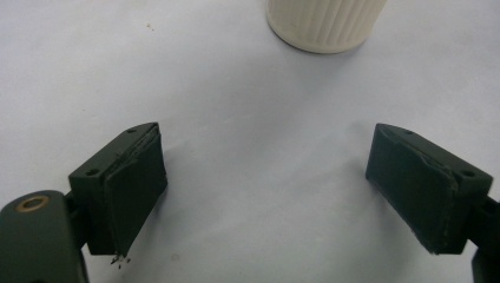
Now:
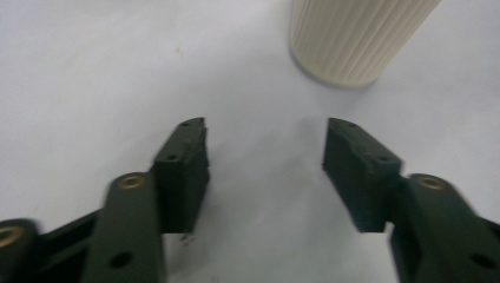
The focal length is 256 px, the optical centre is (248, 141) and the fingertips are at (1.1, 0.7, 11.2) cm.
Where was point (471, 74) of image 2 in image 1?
[471, 33]
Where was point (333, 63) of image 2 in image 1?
[318, 28]
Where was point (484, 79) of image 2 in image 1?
[486, 38]
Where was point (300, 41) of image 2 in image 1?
[276, 7]
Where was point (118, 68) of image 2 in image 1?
[86, 48]
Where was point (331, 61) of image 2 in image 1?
[317, 27]
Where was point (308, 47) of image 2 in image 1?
[288, 12]
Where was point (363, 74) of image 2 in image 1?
[351, 38]
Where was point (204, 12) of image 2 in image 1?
out of view
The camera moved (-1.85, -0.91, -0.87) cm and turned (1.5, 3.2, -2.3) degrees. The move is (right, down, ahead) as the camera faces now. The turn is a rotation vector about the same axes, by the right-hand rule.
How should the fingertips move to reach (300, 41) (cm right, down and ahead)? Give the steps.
Same point in image 1: (276, 7)
Lens distortion: small
Without the rotation = (276, 7) rotated by (-1.5, -3.2, 2.3) degrees = (266, 17)
Parallax in x = 266 − 300 = -34 px
Pixels from centre = 266 − 248 = 18 px
Depth = (focal length × move right − pixels from centre × move ahead) / parallax = (256 × (-1.85) − 18 × (-0.87)) / (-34) = (-473.6 − (-15.66)) / (-34) = -457.94 / (-34) = 13.5 cm
Right of the camera = (x − centre x) × depth / focal length = (300 − 248) × 13.5 / 256 = 2.7 cm
Down from the camera = (y − centre y) × depth / focal length = (41 − 141) × 13.5 / 256 = -5.3 cm
Offset = (right, down, depth) − fingertips = (2.7, -5.3, 13.5) − (1.1, 0.7, 11.2) = (1.6, -6.0, 2.3) cm
Would the fingertips close on that exact spot? no
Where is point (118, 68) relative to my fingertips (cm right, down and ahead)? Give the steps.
Same point in image 1: (86, 48)
Lens distortion: small
Without the rotation = (86, 48) rotated by (-1.5, -3.2, 2.3) degrees = (71, 45)
Parallax in x = 71 − 118 = -47 px
Pixels from centre = 71 − 248 = -177 px
Depth = (focal length × move right − pixels from centre × move ahead) / parallax = (256 × (-1.85) − (-177) × (-0.87)) / (-47) = (-473.6 − 153.99) / (-47) = -627.59 / (-47) = 13.4 cm
Right of the camera = (x − centre x) × depth / focal length = (118 − 248) × 13.4 / 256 = -6.8 cm
Down from the camera = (y − centre y) × depth / focal length = (68 − 141) × 13.4 / 256 = -3.8 cm
Offset = (right, down, depth) − fingertips = (-6.8, -3.8, 13.4) − (1.1, 0.7, 11.2) = (-7.9, -4.5, 2.2) cm
Would the fingertips close on that exact spot? no
